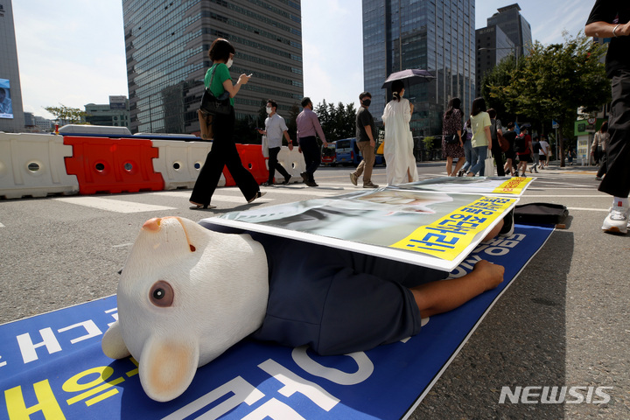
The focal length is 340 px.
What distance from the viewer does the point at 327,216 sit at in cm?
156

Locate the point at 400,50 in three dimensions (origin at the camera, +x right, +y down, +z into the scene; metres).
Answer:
(18.83, -35.24, 74.94)

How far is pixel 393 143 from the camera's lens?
6035 mm

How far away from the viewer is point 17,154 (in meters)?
6.58

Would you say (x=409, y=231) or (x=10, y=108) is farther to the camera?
(x=10, y=108)

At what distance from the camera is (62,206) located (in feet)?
16.9

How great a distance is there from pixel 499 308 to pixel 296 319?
3.08 feet

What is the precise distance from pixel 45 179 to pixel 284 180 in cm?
508

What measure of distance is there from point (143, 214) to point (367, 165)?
14.5 ft

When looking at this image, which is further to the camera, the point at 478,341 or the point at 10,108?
the point at 10,108

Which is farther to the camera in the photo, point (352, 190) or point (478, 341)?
point (352, 190)

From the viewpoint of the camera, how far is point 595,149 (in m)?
16.0

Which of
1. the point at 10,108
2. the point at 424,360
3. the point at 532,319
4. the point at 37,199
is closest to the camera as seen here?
the point at 424,360

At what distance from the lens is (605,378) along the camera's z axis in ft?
3.32

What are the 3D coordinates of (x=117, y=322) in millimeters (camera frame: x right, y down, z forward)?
(-659, 376, 1135)

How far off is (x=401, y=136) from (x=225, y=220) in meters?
5.14

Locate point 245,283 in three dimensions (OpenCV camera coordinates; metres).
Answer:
(-0.22, 0.24, 1.08)

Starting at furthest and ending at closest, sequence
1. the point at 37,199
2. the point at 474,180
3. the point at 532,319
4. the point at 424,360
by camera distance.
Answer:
the point at 37,199 > the point at 474,180 > the point at 532,319 > the point at 424,360

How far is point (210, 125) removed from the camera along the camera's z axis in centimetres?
443

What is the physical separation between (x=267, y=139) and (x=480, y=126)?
4764 millimetres

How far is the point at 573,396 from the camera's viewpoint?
0.94m

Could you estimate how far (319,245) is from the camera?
4.19ft

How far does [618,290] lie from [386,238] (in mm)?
1372
